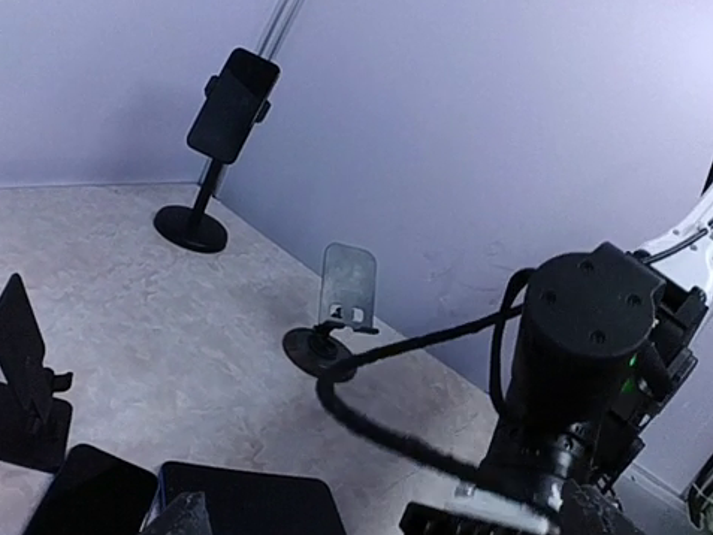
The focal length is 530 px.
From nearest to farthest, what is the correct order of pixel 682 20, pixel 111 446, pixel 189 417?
pixel 111 446 → pixel 189 417 → pixel 682 20

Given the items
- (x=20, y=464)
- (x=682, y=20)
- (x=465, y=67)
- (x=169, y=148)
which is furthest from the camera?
(x=169, y=148)

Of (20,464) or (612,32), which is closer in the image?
(20,464)

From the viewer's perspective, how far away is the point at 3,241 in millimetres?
504

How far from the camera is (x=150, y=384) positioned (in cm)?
44.4

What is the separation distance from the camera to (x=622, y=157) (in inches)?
26.45

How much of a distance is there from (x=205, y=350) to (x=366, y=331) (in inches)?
7.03

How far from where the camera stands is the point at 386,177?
845 millimetres

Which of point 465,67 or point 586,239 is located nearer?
point 586,239

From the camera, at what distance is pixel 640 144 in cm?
65.6

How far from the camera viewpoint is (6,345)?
0.270 meters

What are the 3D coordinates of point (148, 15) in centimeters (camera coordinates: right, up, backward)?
(-30.3, 36.0, -66.4)

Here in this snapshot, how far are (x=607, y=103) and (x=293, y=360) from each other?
0.551 metres

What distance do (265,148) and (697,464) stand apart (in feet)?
2.999

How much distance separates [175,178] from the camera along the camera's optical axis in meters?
0.910

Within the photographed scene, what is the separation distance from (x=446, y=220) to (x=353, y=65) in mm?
307

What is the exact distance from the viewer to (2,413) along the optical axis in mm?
324

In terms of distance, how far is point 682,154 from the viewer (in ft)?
2.066

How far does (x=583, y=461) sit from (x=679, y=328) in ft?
0.323

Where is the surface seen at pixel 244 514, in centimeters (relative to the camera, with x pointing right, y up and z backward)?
(-8.5, -18.4, -36.0)

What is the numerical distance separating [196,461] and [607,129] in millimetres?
662

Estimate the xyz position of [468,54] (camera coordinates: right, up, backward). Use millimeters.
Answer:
(170, 327, -755)

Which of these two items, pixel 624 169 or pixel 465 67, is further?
pixel 465 67
